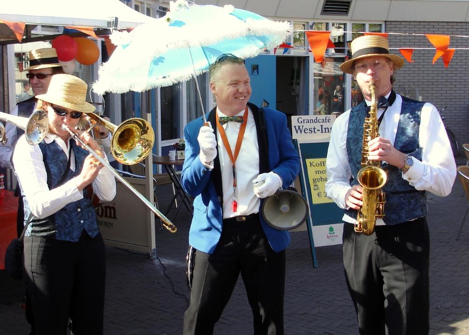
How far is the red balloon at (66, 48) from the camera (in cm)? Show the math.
Edge pixels: (64, 35), (64, 61)
Physical span: about 25.8 cm
Span in the image = 61 - 35 = 26 px
Focal length: about 540 px
Depth = focal length * physical span / span in the image = 540 * 25.8 / 26 = 535.8 cm
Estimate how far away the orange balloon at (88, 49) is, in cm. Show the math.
Edge pixels: (86, 37), (86, 65)
Physical span: about 30.2 cm
Span in the image = 65 - 37 = 28 px
Depth = focal length * physical span / span in the image = 540 * 30.2 / 28 = 582.4 cm
